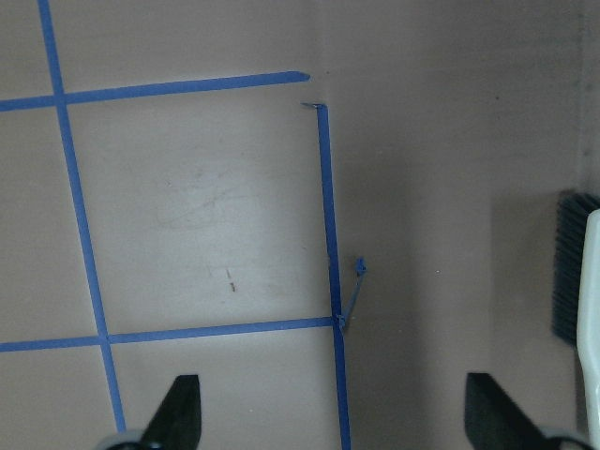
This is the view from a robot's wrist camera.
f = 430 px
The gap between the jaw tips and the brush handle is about 32.9 centimeters.
